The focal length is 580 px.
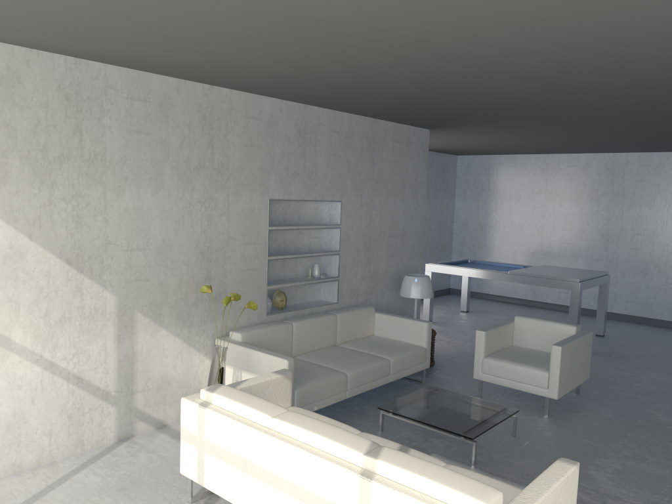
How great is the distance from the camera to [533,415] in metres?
4.76

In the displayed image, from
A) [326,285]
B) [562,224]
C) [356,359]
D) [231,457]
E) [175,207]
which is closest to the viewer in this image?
[231,457]

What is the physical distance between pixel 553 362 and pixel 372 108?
8.62 ft

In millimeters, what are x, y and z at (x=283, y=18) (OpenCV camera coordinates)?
(-230, -1032, 2568)

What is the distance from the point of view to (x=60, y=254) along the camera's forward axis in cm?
357

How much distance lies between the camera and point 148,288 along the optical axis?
160 inches

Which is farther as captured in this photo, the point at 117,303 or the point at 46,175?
the point at 117,303

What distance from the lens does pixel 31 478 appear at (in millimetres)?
3438

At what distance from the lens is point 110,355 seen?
3.88m

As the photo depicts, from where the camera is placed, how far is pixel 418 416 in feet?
13.5

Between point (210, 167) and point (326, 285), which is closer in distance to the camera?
point (210, 167)

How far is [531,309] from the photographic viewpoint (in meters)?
9.40

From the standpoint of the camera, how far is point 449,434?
12.9 ft

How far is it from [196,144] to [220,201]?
0.48 metres

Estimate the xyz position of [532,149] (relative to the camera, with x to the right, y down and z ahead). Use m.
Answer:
(2.89, -1.51, 8.56)

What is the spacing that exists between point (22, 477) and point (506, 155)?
27.6 ft

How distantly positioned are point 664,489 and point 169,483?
3008 millimetres

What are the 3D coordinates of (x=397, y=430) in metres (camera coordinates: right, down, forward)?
(0.46, 1.33, 4.34)

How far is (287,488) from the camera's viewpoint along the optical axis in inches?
105

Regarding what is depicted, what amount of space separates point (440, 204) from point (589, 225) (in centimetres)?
241

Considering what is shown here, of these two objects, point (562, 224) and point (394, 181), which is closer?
point (394, 181)

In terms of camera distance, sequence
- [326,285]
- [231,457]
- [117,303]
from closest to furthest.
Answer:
1. [231,457]
2. [117,303]
3. [326,285]

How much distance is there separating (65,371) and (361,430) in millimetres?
2086
